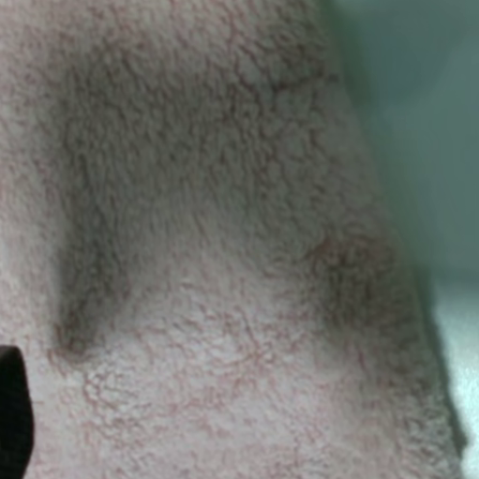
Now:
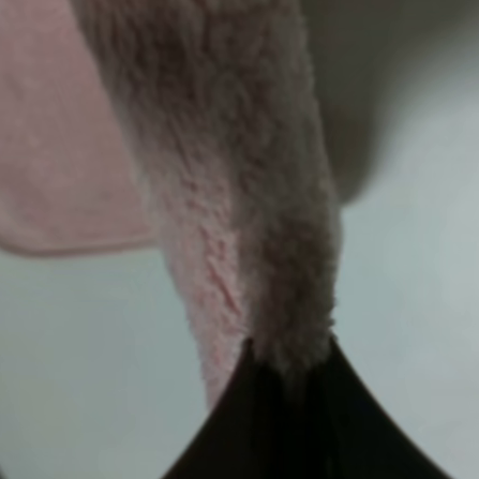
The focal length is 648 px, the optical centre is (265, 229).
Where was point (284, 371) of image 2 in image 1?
moved
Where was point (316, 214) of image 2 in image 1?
moved
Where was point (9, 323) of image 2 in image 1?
out of view
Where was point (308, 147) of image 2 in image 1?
moved
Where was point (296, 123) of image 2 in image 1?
moved
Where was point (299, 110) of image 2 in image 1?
moved
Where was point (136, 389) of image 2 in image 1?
out of view
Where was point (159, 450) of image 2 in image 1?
out of view
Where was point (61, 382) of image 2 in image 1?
out of view
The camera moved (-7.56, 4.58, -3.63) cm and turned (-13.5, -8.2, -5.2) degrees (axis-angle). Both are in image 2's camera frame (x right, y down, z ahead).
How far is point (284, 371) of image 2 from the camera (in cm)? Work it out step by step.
In image 1: it moved, so can't triangulate
Estimated depth ≈ 10.4 cm
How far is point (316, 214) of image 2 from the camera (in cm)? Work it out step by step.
In image 1: it moved, so can't triangulate
Estimated depth ≈ 10.1 cm
